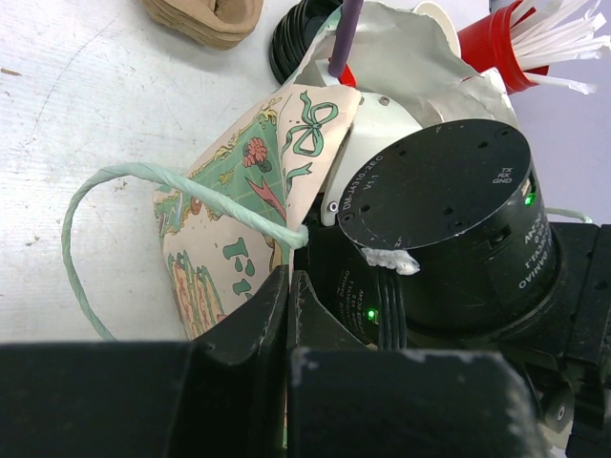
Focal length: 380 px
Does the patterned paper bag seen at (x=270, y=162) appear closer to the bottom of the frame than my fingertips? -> No.
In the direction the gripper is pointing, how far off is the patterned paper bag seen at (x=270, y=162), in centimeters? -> 5.1 centimeters more.
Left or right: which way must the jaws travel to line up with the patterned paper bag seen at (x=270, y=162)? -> Left, judging by the image.
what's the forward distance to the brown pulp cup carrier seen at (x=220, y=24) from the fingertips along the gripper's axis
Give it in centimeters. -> Close to 25.0 centimeters.
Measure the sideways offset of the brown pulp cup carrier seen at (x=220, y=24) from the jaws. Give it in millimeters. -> Looks like 69 millimeters left.
